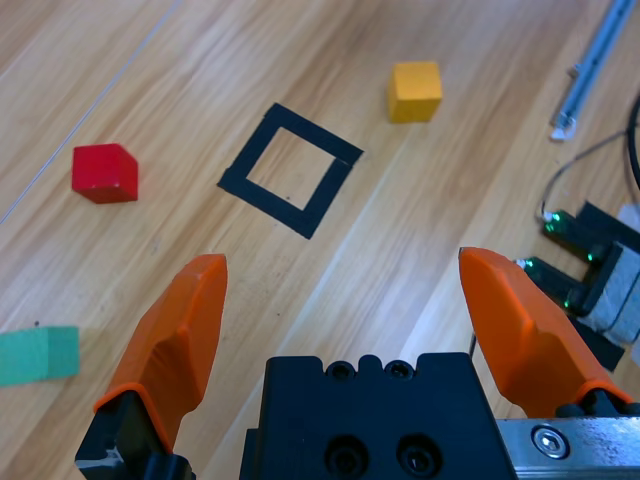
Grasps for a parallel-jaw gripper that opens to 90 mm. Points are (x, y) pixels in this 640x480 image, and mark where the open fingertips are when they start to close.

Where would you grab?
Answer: [[562, 68], [600, 86]]

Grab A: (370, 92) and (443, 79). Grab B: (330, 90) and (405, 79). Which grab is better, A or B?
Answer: A

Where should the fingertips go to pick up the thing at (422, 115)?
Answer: [[370, 90], [449, 102]]

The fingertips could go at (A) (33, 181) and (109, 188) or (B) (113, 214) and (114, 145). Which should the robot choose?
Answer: B

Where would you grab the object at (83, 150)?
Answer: [[91, 209], [130, 147]]

